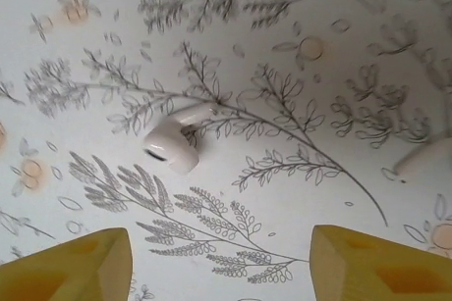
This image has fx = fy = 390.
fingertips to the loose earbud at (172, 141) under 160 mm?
Yes

